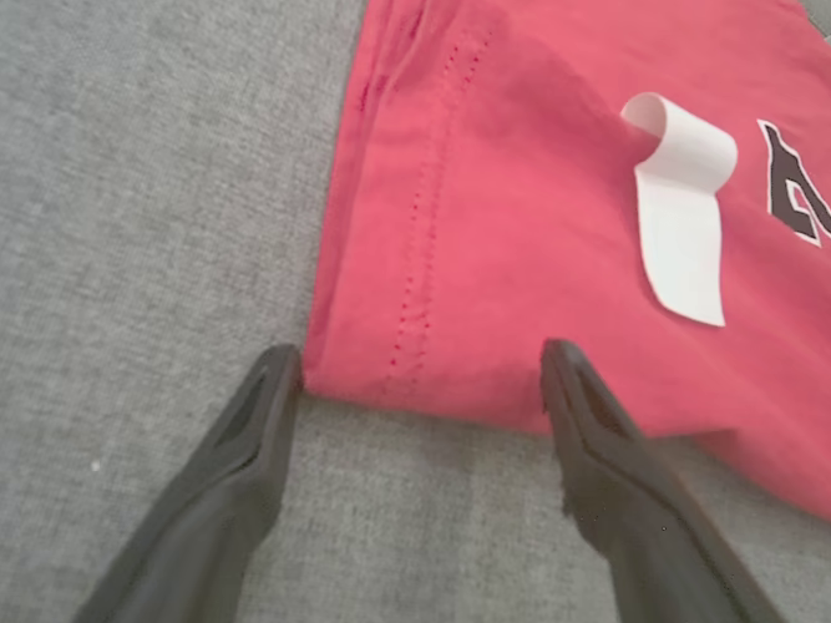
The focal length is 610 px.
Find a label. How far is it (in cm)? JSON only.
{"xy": [680, 208], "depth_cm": 15.4}
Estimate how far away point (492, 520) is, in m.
0.114
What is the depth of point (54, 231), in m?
0.092
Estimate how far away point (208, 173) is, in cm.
10.7
